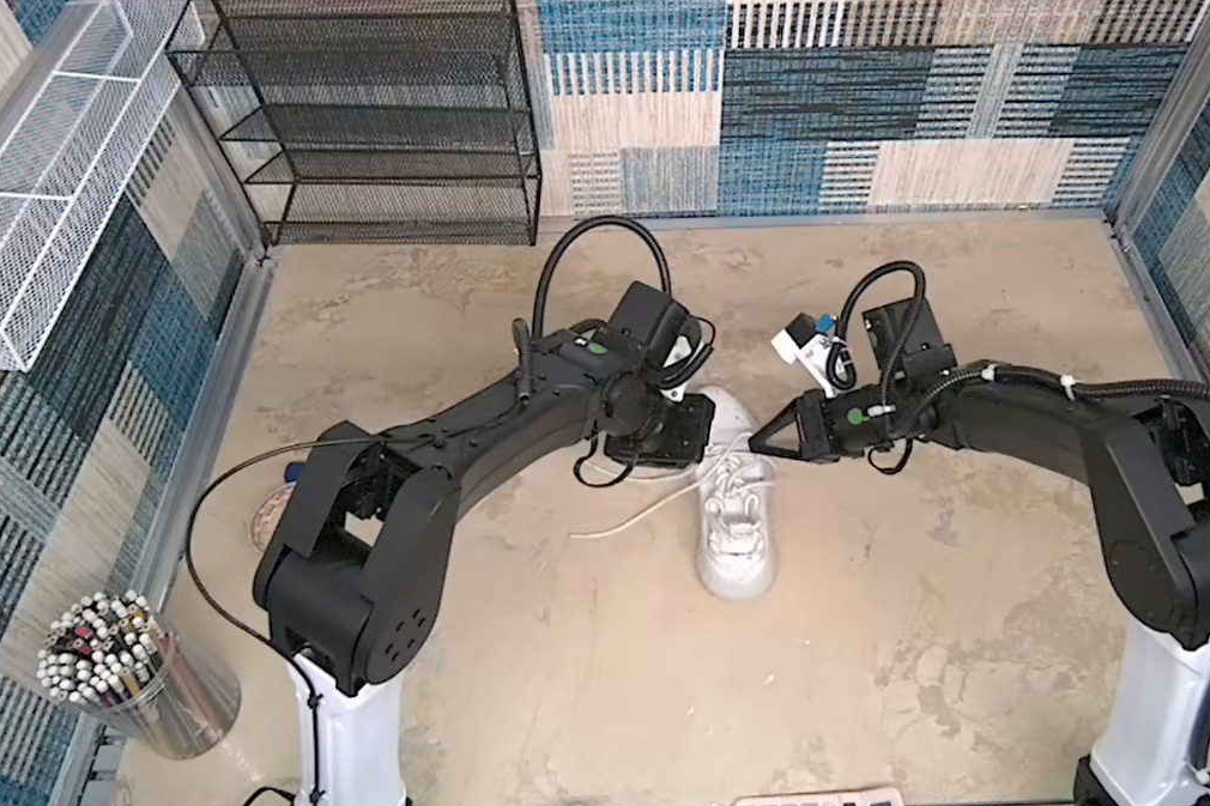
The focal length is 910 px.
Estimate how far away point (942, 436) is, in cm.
76.0
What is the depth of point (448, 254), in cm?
120.3
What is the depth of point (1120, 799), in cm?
64.6
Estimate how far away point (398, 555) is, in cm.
50.1
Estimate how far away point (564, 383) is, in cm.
65.5
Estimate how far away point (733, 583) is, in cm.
88.1
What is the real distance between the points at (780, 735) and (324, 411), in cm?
61.0
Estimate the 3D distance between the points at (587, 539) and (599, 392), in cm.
32.3
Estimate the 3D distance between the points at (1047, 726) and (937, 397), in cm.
35.0
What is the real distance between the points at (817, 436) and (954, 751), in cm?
30.3
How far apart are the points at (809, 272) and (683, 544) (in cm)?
42.2
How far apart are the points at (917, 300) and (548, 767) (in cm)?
53.3
